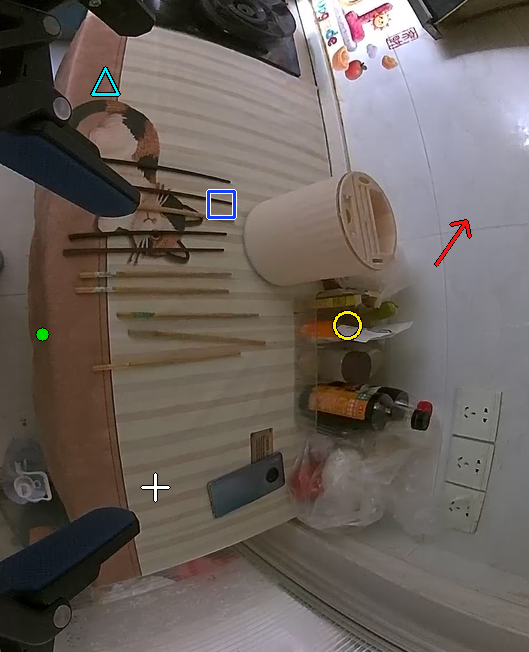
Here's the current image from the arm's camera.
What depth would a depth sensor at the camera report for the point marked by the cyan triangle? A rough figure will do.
36 cm.
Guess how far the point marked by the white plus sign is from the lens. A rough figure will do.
40 cm.
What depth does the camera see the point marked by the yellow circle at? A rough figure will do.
49 cm.
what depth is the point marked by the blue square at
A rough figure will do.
47 cm.
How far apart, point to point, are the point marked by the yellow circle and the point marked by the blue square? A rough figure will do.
25 cm.
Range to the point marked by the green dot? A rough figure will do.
34 cm.
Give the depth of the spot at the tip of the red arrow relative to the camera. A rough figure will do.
44 cm.
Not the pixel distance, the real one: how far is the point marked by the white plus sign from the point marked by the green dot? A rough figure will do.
24 cm.
